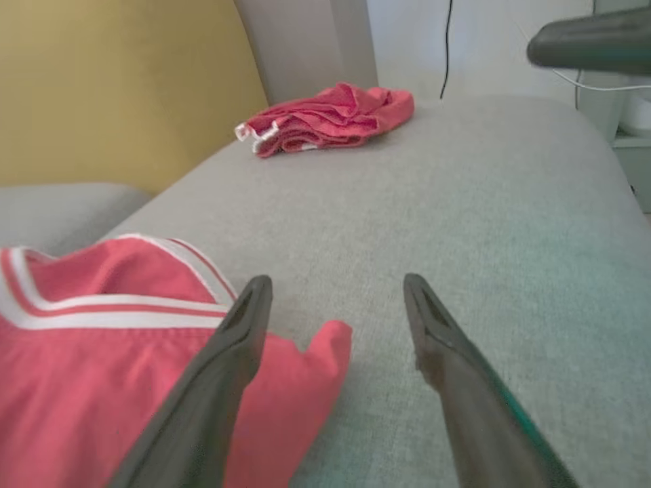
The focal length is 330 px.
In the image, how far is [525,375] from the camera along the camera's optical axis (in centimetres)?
13.4

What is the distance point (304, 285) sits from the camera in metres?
0.194

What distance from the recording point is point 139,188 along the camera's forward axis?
2.016 ft

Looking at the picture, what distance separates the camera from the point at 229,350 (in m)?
0.075

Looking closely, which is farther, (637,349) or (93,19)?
(93,19)

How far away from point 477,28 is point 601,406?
2.947 feet

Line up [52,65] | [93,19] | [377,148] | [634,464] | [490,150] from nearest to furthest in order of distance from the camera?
1. [634,464]
2. [490,150]
3. [377,148]
4. [93,19]
5. [52,65]

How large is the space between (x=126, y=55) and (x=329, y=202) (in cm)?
46.8

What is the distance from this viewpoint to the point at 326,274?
0.648 ft

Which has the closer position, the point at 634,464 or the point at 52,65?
the point at 634,464

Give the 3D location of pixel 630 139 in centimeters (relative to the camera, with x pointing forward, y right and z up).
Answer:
(76.0, 73.5, 25.3)

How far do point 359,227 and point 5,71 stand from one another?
31.69 inches

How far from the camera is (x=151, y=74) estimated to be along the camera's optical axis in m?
0.530

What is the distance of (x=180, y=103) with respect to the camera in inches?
22.35

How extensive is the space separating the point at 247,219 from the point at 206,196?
0.086 meters

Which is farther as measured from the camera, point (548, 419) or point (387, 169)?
point (387, 169)

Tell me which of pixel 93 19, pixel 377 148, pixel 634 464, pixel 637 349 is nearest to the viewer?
pixel 634 464

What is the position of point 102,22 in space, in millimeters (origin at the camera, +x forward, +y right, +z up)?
(494, -328, 327)

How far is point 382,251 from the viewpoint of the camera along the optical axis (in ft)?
0.683

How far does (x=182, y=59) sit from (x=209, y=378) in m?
0.626

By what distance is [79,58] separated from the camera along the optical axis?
539 mm

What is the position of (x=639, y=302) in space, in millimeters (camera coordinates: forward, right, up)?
(156, 158, -29)

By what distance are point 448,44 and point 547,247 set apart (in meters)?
0.814
